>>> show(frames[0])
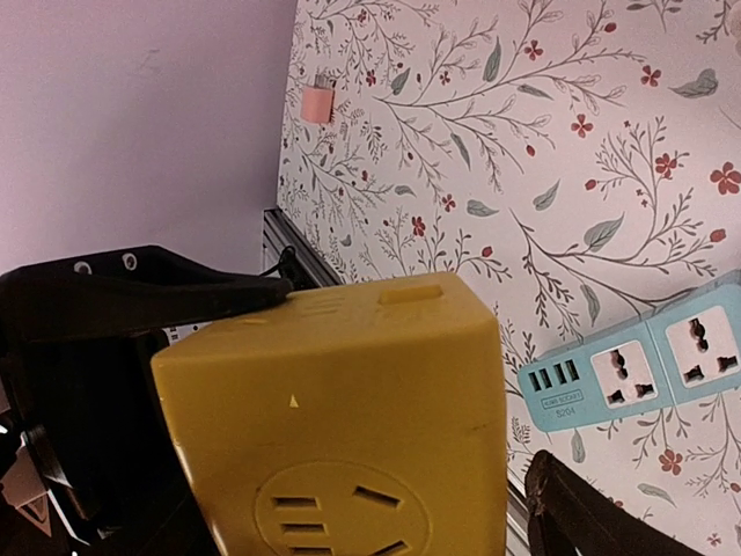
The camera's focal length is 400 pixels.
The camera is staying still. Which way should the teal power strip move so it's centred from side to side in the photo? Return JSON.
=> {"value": "left"}
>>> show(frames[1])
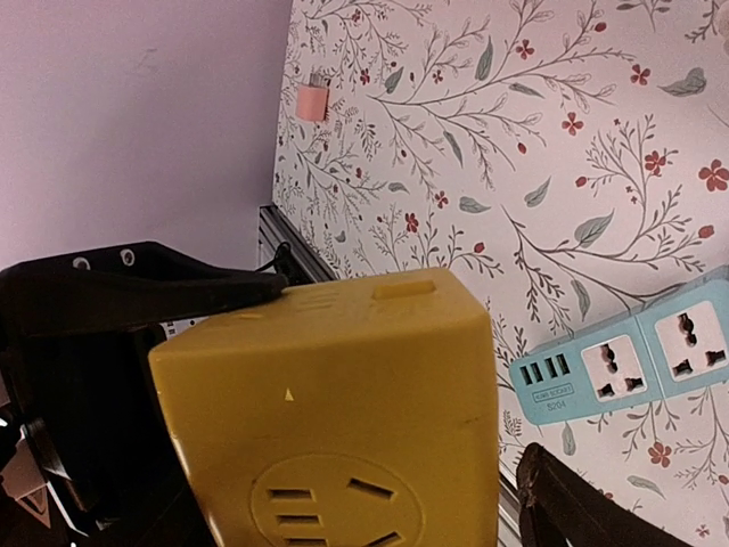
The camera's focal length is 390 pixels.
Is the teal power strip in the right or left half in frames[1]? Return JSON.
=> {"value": "right"}
